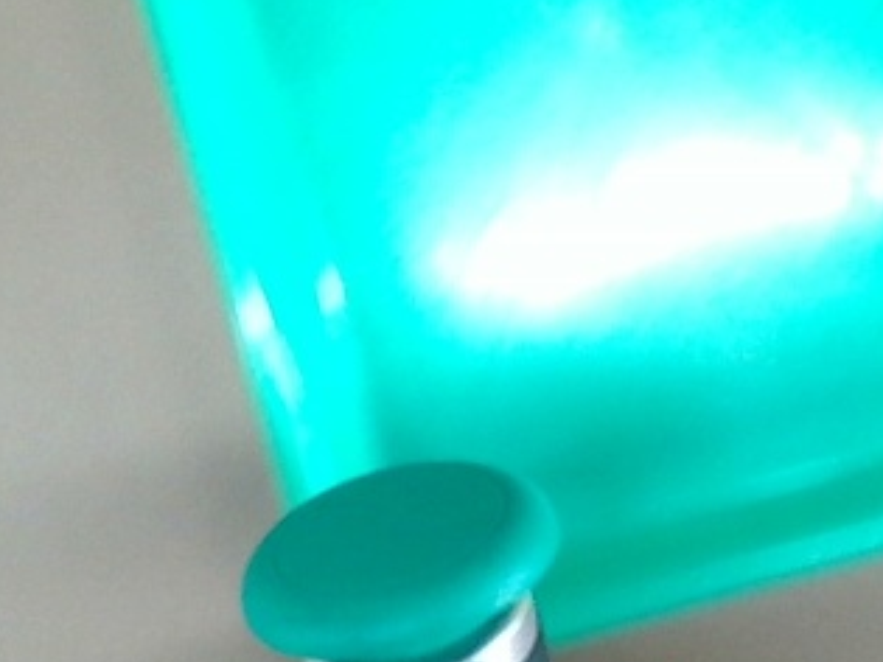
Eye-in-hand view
the green-capped button at (382,573) span across (meters) ... 0.037
dist the green tray at (682,91) to the green-capped button at (382,573) (meters) ... 0.209
the green tray at (682,91) camera depth (meters) ... 0.302
the green-capped button at (382,573) observed depth (meters) ... 0.126
